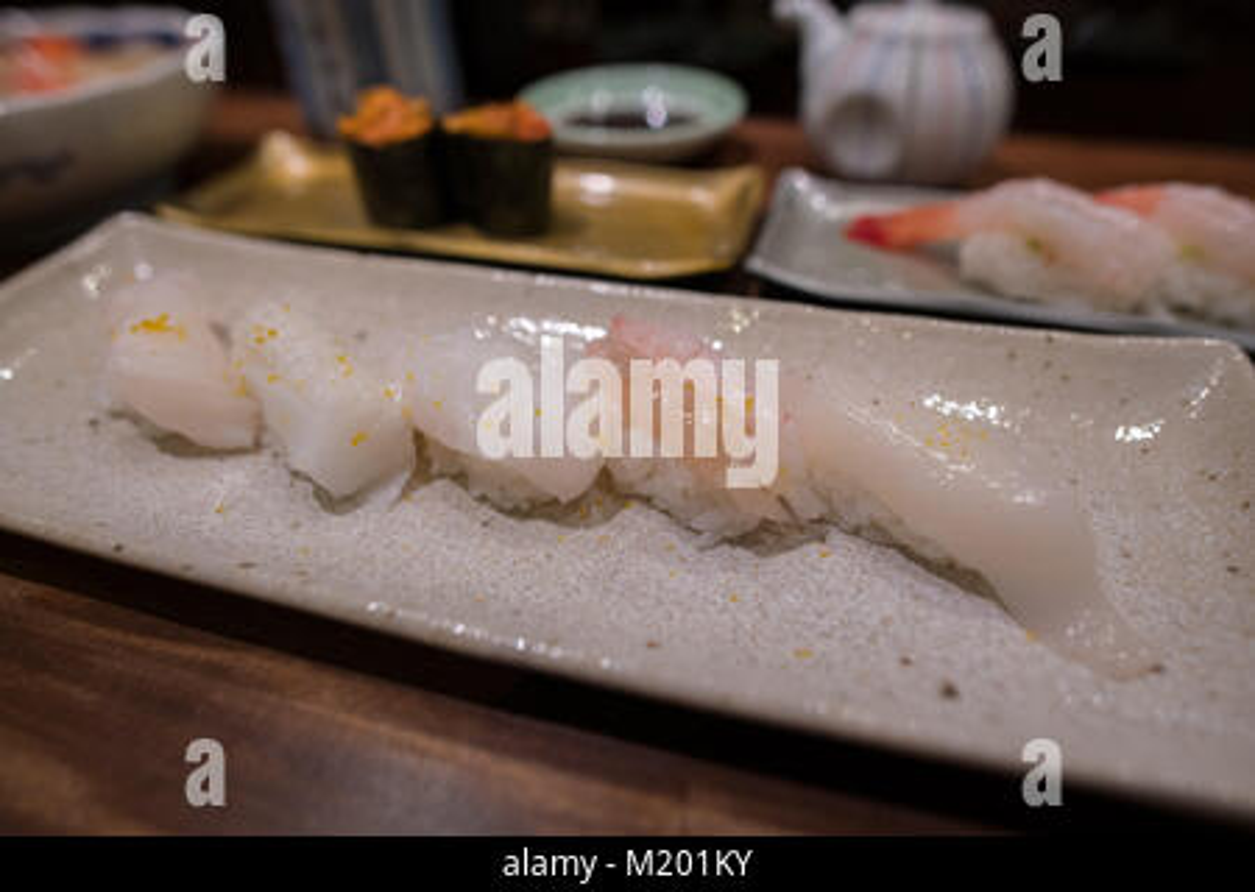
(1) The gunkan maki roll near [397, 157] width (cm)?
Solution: It measures about 3.0 centimeters.
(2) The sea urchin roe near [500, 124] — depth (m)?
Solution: It's roughly 0.305 meters from the lens.
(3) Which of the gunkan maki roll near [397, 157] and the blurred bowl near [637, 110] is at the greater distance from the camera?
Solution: The blurred bowl, I'd say.
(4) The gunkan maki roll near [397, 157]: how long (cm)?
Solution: Best guess, 5.1 centimeters.
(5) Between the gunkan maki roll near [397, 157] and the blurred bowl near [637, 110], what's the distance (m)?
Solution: It comes to 0.130 meters.
